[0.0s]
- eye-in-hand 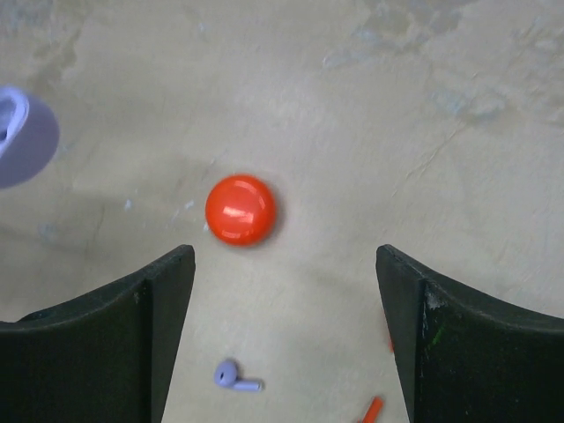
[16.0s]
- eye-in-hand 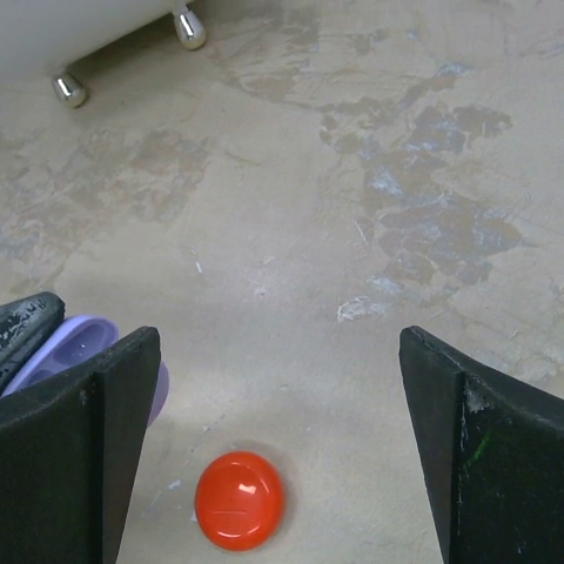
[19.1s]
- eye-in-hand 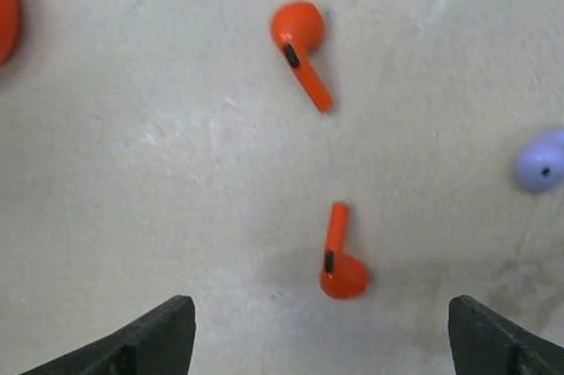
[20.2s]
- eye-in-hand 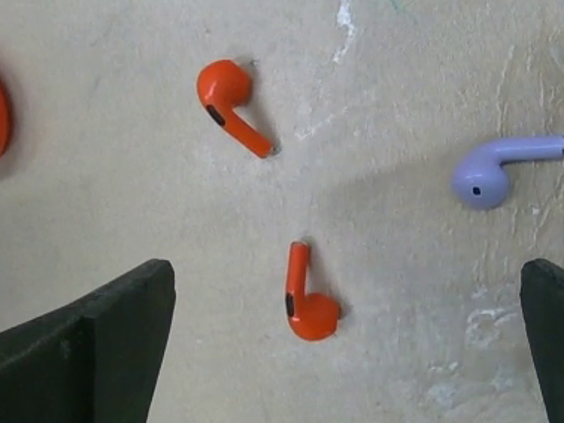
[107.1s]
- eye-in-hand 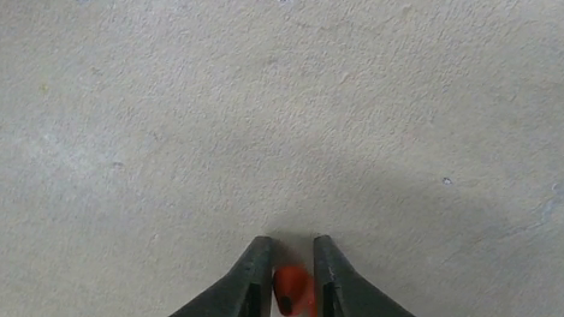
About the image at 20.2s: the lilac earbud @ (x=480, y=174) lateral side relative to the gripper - right
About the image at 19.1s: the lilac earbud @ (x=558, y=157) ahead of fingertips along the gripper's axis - 0.03 meters
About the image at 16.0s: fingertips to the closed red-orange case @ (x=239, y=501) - 0.13 meters
